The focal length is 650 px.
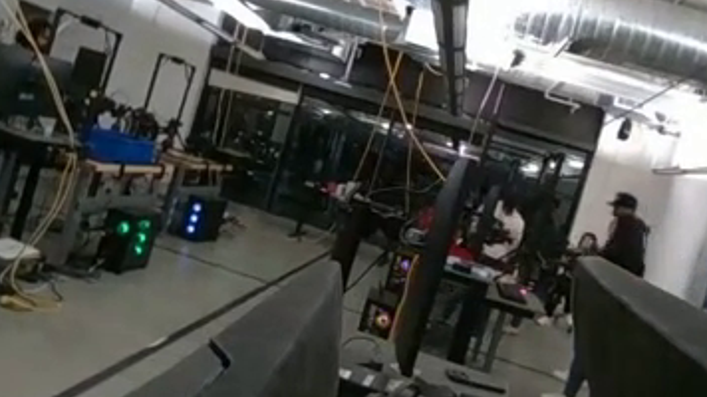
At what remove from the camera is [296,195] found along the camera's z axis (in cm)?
629.2

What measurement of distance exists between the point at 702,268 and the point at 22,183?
539.9 cm

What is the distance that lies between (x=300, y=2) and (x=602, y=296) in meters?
5.724

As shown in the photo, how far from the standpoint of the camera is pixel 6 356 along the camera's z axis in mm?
3324

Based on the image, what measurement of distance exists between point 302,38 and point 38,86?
2400mm

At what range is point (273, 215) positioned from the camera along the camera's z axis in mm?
6345

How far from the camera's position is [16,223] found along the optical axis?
15.159 ft

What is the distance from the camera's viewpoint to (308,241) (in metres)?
6.360

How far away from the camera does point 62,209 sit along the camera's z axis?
4.832 metres

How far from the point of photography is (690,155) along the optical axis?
5.395 meters

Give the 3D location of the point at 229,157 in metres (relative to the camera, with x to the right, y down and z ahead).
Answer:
(-1.187, -0.401, 6.310)

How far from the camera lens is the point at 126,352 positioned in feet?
12.271

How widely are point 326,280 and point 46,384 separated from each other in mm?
3505

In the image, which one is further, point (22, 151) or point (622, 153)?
point (622, 153)

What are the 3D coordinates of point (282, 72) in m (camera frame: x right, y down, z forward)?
(-0.672, -1.230, 6.258)

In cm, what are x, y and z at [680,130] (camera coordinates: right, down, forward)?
(284.5, -59.5, 537.5)

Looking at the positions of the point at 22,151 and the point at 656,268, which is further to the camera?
the point at 656,268

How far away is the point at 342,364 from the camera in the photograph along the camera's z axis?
1398 mm

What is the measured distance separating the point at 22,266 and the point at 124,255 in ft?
2.962

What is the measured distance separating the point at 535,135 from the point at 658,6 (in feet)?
5.682
